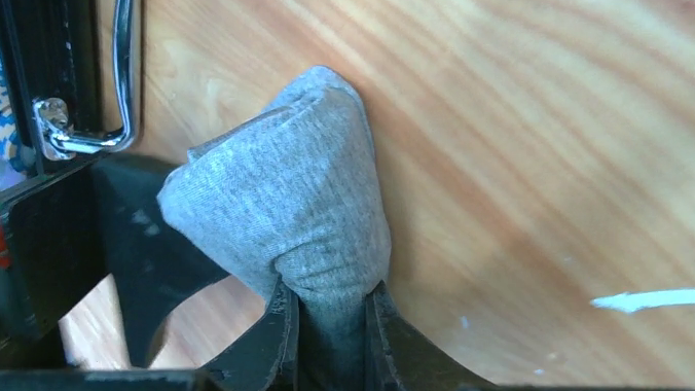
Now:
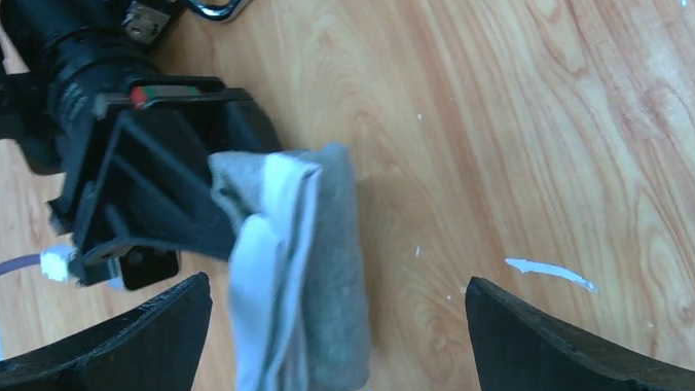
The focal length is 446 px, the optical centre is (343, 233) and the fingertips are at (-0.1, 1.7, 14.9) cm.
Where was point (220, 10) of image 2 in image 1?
[120, 135]
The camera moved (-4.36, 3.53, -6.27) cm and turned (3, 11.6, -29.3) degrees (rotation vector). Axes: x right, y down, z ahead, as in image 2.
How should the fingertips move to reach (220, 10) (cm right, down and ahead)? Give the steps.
In image 1: (120, 135)
Lens distortion: small
Corrected for the turn = (120, 135) rotated by (-3, -11.6, 29.3) degrees = (85, 19)
Disparity in x = 85 - 220 = -135 px
Pixels from centre = 85 - 343 = -258 px
Depth = (focal length · move right - pixels from centre · move ahead) / disparity = (446 · (-4.36) - (-258) · (-6.27)) / (-135) = (-1944.56 - 1617.66) / (-135) = -3562.22 / (-135) = 26.4 cm
Right of the camera = (x - centre x) · depth / focal length = (220 - 343) · 26.4 / 446 = -7.3 cm
Down from the camera = (y - centre y) · depth / focal length = (10 - 233) · 26.4 / 446 = -13.2 cm
From the fingertips = (right, down, depth) - fingertips = (-7.3, -13.2, 26.4) - (-0.1, 1.7, 14.9) = (-7.2, -14.9, 11.5) cm
Between the fingers? no
